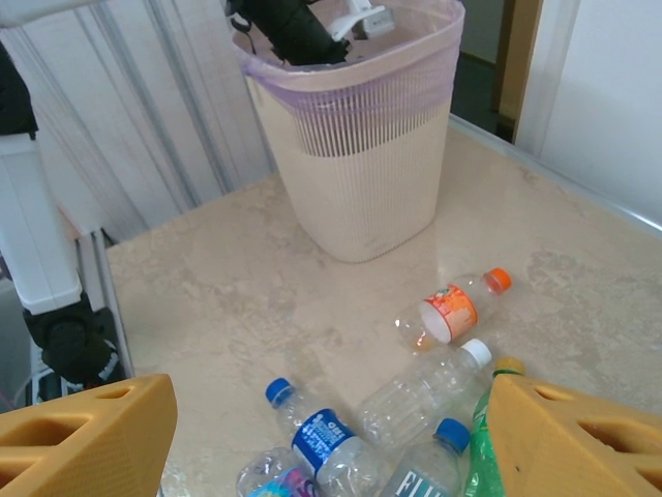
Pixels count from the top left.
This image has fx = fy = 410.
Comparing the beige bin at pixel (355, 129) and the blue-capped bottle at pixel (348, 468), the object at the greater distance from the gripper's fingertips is the beige bin.
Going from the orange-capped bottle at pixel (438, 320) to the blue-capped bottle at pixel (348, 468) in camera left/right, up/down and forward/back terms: 109 mm to the left, 118 mm down and 99 mm back.
